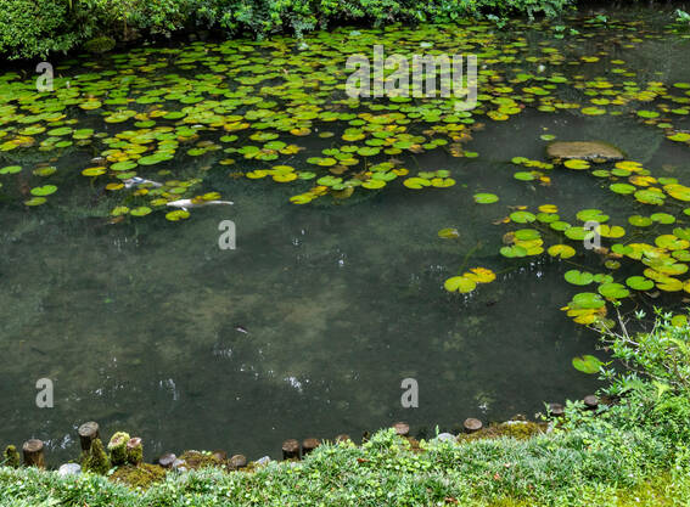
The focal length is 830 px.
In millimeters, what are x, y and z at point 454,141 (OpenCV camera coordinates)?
(864, -884, 6398)

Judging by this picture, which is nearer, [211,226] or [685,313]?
[685,313]

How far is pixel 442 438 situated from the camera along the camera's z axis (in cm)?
322

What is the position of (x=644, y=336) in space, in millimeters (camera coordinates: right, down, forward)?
(1226, 332, 3372)

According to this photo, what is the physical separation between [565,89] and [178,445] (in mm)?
5121

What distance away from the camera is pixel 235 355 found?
4.29 metres

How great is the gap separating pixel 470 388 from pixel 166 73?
5431mm

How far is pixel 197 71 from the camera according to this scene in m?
8.24

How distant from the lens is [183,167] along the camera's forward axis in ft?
20.5

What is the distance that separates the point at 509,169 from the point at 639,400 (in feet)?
9.84

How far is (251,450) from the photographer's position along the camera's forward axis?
3705mm

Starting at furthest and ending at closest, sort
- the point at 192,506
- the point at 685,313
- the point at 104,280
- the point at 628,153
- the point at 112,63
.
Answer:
the point at 112,63
the point at 628,153
the point at 104,280
the point at 685,313
the point at 192,506

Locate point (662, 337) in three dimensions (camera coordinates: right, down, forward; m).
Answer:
(1.26, 0.33, 3.26)

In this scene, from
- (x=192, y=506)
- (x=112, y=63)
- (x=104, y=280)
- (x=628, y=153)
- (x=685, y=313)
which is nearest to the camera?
(x=192, y=506)

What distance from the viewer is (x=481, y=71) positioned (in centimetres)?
795

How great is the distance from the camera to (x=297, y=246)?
205 inches

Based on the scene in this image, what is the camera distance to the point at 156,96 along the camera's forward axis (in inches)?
297

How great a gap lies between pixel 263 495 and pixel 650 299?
2.48m

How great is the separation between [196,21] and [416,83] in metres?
3.14

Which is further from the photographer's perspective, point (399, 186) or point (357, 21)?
point (357, 21)

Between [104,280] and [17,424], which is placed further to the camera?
[104,280]

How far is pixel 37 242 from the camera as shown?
5.39m

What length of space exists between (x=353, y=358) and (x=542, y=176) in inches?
91.2
